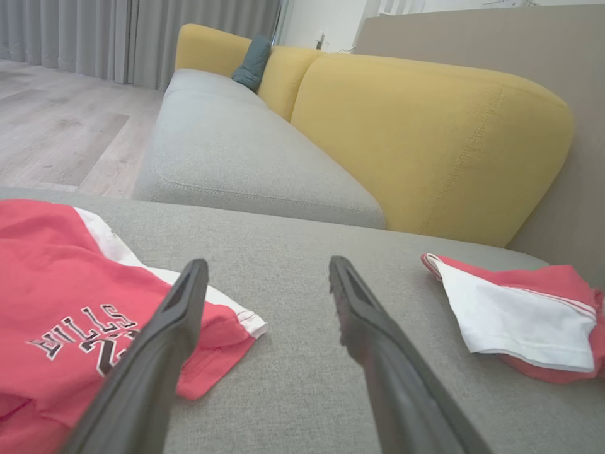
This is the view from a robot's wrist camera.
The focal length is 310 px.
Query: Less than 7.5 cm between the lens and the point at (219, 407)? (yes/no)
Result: no
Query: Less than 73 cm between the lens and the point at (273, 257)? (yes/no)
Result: yes
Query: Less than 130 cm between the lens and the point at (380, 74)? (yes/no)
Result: yes
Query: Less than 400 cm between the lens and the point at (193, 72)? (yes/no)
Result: yes
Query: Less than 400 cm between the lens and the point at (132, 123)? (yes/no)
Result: yes
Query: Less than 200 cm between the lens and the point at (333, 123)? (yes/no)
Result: yes
